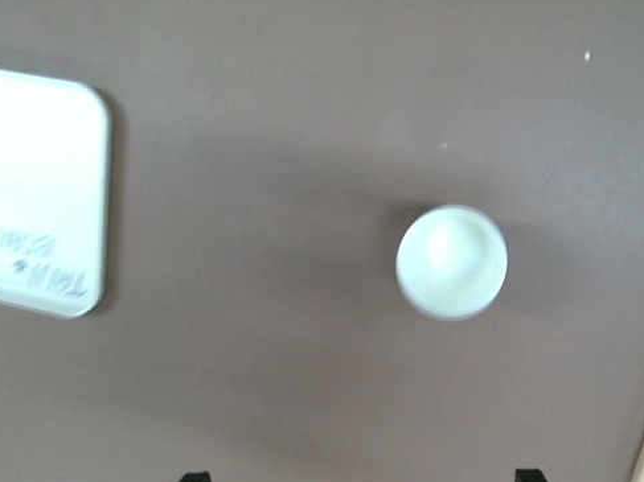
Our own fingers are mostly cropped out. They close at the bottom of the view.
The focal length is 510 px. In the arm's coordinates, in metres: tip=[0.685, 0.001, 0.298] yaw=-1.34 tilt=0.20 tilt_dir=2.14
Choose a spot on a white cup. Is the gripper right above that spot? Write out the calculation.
White cup: at (451, 255)
Spot straight below the gripper: (444, 299)
Gap right in the image ≈ 0.011 m
Gap up in the image ≈ 0.046 m
Image right, in the arm's axes = (cos(yaw), sin(yaw)) = (cos(-1.34), sin(-1.34)) = (0.229, -0.973)
Image up, in the arm's axes = (-sin(yaw), cos(yaw)) = (0.973, 0.229)
Move = gap right × image right + gap up × image up = 0.011 × (0.229, -0.973) + 0.046 × (0.973, 0.229) = (0.047, 0.000) m
Goal = tip + move = (0.685, 0.001) + (0.047, 0.000) = (0.732, 0.001) m
Length of the move = √(0.047² + 0.000²) = 0.047 m
Lined up (within 0.02 m)? 0.047 ≥ 0.02, so no
